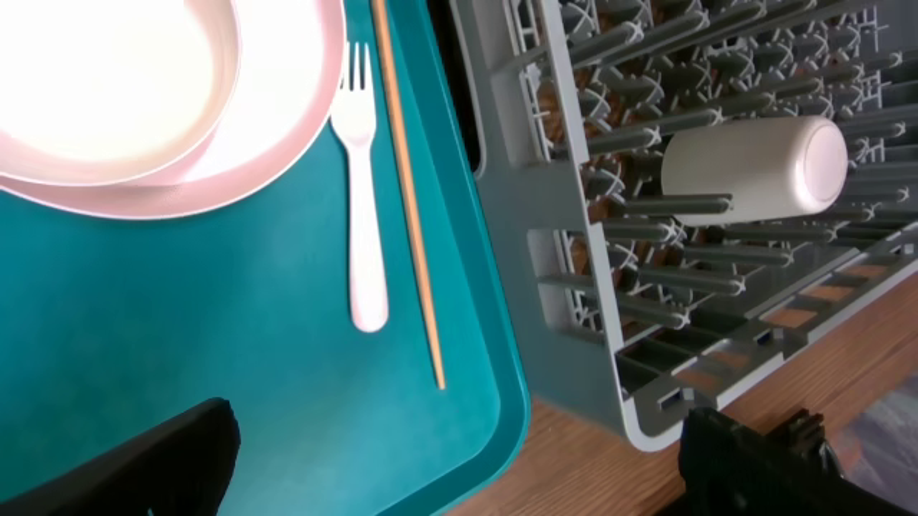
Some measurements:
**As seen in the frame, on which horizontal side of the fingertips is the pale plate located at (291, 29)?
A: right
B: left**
B

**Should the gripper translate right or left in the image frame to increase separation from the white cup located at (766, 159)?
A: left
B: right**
A

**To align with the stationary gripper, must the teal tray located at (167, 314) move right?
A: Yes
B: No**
A

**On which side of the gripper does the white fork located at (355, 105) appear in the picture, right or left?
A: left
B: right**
A

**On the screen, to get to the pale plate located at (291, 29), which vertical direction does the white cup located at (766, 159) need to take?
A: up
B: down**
A

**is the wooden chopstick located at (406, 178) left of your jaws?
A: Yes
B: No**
A

